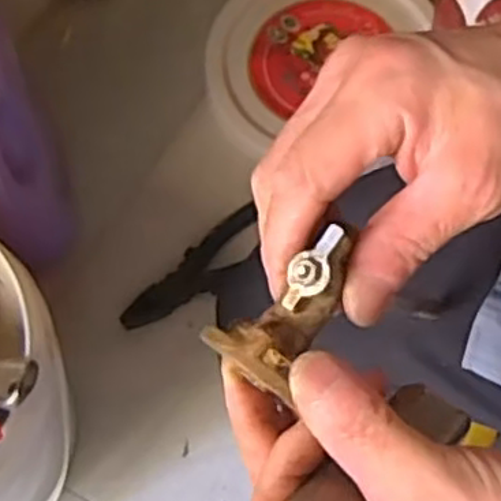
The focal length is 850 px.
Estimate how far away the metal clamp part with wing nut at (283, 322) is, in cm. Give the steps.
Endpoints: (213, 351), (350, 236)
Real size ≈ 6.1 cm
Size in the image = √((350 − 213)² + (351 − 236)²) = 179 px
Depth = focal length × real size / size in the image = 850 × 6.1 / 179 = 29.0 cm
